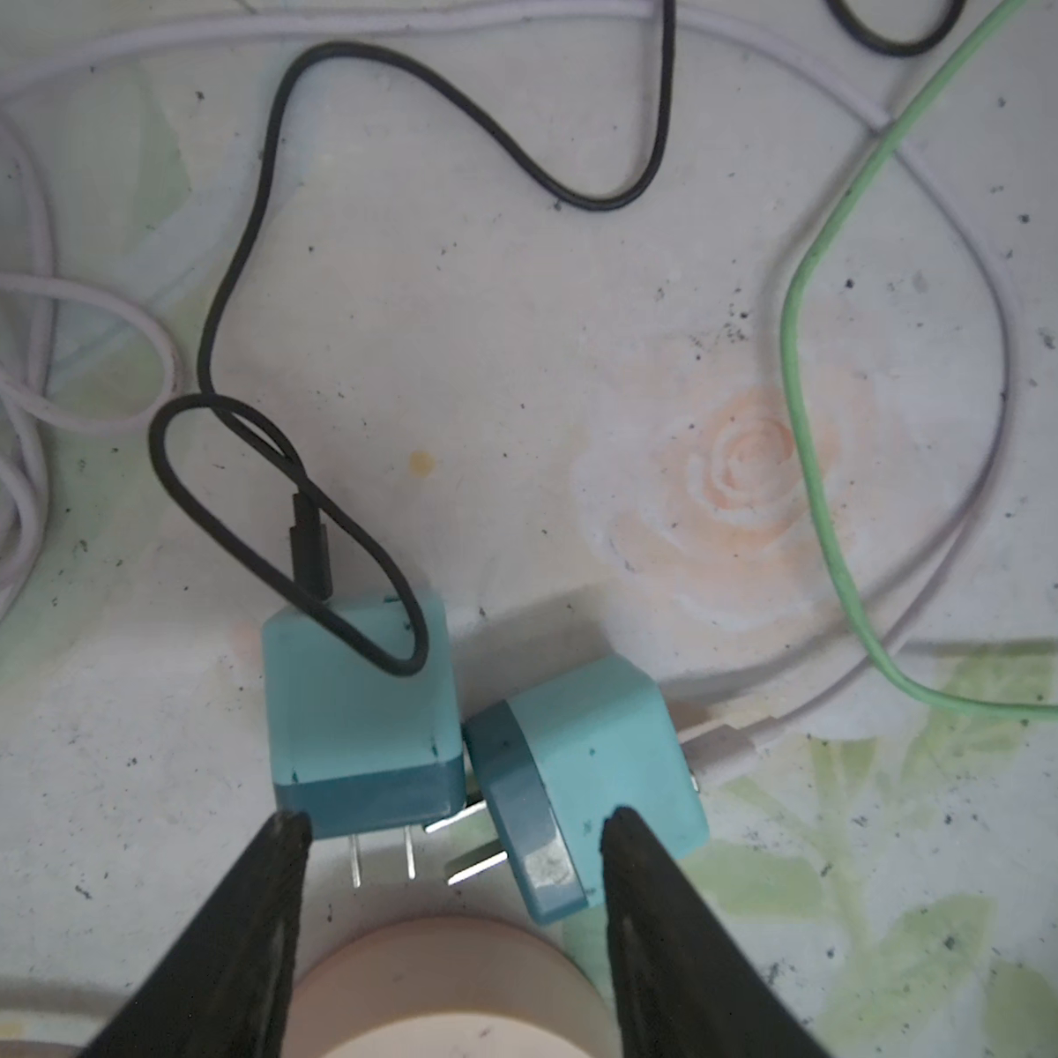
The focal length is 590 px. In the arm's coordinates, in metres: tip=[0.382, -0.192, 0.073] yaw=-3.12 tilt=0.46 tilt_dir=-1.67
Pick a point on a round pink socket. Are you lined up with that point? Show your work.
Round pink socket: pixel (435, 991)
Spot straight below the gripper: (441, 763)
Offset right in the picture ~ -0.001 m
Offset up in the picture ~ -0.051 m
Picture right, in the arm's axes = (cos(yaw), sin(yaw)) = (cos(-3.12), sin(-3.12)) = (-1.000, -0.022)
Picture up, in the arm's axes = (-sin(yaw), cos(yaw)) = (0.022, -1.000)
Move = offset right * picture right + offset up * picture up = -0.001 * (-1.000, -0.022) + (-0.051) * (0.022, -1.000) = (0.000, 0.051) m
Goal = tip + move = (0.382, -0.192) + (0.000, 0.051) = (0.382, -0.141) m
Distance to move = sqrt(0.000**2 + 0.051**2) = 0.051 m
Lined up (within 0.02 m)? 0.051 >= 0.02, so no
